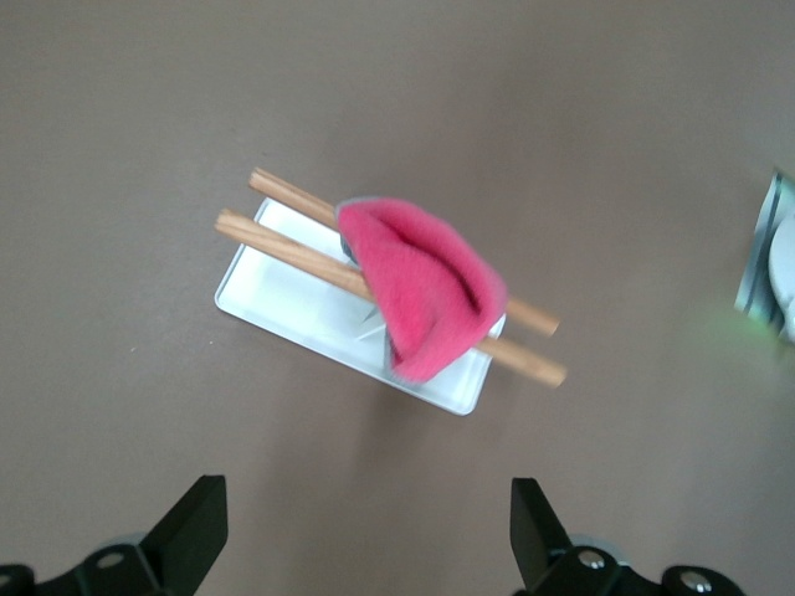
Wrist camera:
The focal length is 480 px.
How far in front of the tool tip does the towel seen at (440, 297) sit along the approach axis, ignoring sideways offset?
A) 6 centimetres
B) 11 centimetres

B)

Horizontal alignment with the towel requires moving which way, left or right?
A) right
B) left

A)

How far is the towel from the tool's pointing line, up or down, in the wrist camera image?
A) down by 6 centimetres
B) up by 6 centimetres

B)

